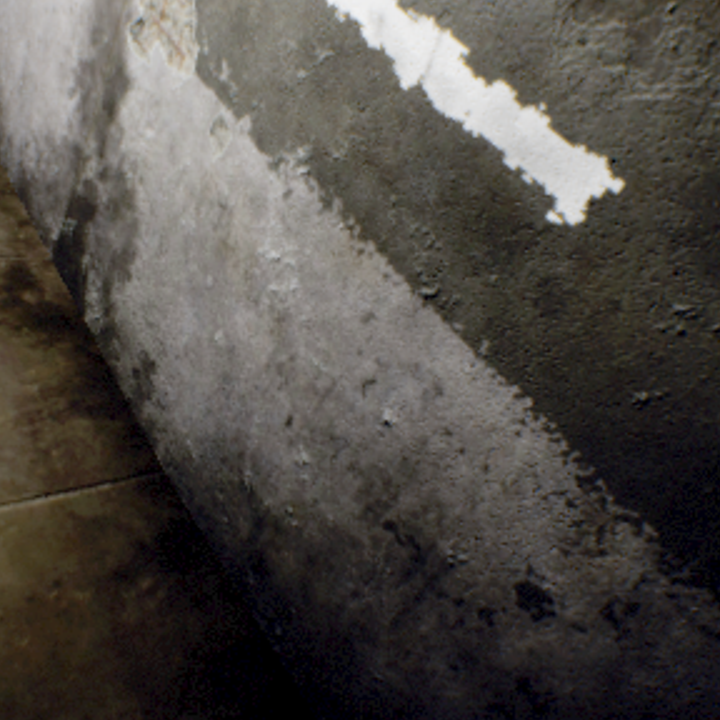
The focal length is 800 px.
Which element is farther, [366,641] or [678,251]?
[366,641]

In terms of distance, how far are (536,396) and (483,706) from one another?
0.85 metres

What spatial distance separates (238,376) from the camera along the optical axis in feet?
8.46

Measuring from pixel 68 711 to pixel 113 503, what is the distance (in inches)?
29.3

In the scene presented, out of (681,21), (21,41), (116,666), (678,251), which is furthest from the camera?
(21,41)

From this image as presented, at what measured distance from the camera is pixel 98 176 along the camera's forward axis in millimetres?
3093

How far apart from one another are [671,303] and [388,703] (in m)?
1.40

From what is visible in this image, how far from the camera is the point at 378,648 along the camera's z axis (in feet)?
7.71

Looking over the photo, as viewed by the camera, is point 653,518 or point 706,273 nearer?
point 706,273

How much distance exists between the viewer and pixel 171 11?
2.59 metres

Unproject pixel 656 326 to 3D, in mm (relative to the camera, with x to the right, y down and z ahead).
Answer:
(548, -67, 1658)

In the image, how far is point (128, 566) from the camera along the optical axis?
8.57ft

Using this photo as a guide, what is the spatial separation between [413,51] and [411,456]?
1001 mm

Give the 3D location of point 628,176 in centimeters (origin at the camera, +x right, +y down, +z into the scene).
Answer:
(49, -35, 162)

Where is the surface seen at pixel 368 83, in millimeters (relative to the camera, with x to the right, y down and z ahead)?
(9, -688, 2008)

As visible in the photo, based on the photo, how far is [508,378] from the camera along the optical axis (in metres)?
1.91

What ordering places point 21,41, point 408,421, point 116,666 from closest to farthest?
point 408,421, point 116,666, point 21,41

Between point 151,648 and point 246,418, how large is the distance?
779 millimetres

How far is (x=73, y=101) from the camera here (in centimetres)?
318

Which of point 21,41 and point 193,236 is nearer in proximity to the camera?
point 193,236

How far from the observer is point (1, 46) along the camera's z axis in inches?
144

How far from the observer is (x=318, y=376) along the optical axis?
233cm

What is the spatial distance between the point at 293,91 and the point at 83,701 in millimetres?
1840
